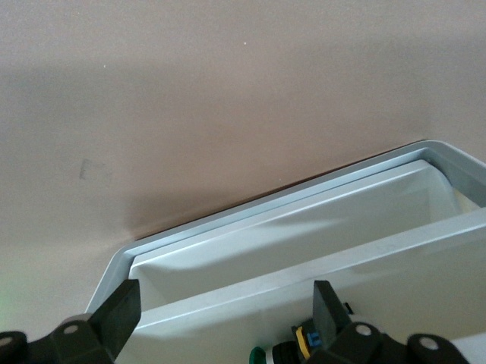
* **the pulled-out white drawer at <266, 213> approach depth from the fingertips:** 72 millimetres
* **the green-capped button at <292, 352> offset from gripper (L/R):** 41 millimetres to the right
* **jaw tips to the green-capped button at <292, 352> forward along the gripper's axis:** 22 millimetres
